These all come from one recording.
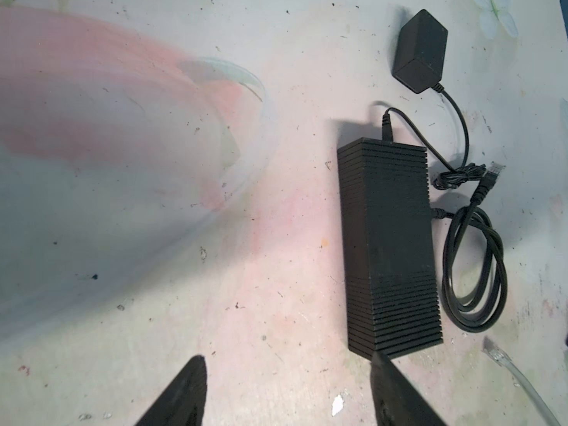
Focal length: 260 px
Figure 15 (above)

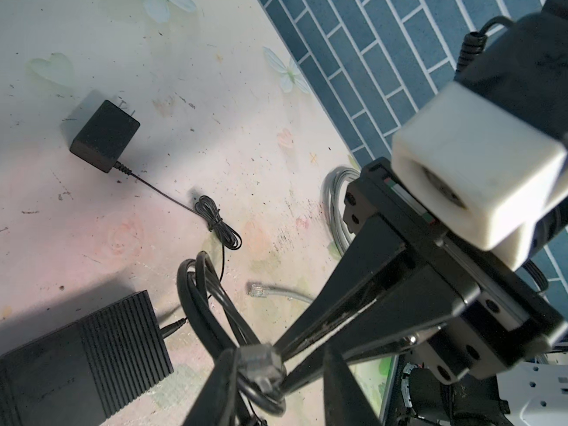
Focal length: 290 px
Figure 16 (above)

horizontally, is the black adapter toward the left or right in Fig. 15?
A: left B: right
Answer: B
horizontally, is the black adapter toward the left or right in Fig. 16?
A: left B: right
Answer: A
